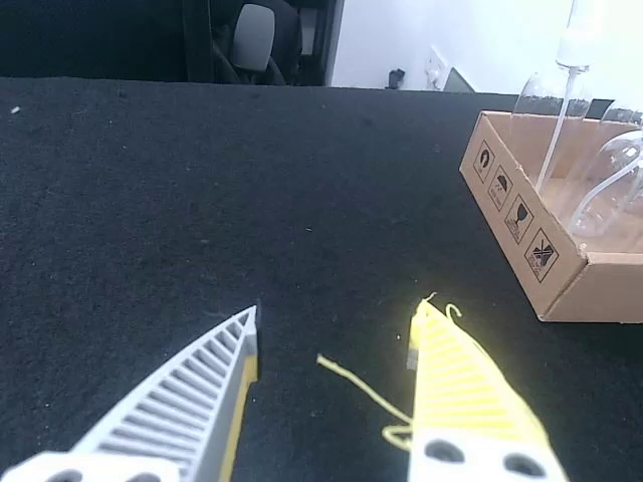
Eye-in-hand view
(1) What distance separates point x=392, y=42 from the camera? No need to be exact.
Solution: Roughly 177 cm.
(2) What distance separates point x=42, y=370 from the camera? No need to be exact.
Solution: Roughly 22 cm.
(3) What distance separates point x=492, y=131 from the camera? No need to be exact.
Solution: Roughly 34 cm.
